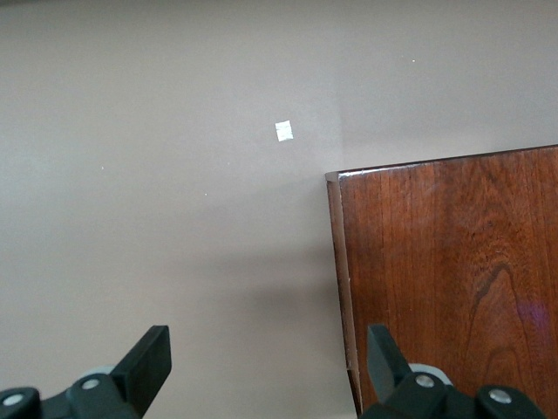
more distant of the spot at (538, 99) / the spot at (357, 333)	the spot at (538, 99)
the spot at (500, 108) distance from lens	518 mm
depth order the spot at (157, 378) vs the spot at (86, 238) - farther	the spot at (86, 238)
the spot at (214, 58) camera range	532 mm
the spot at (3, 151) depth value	568 mm
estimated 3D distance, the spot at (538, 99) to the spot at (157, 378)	631 mm
